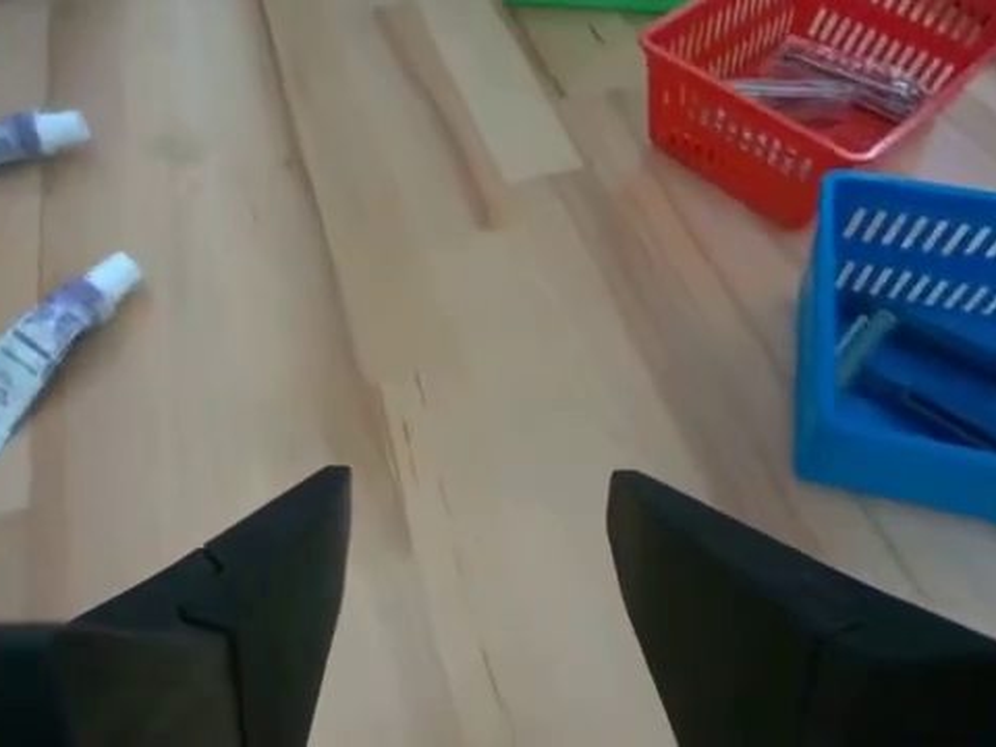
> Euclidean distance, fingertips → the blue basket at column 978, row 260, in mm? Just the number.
254
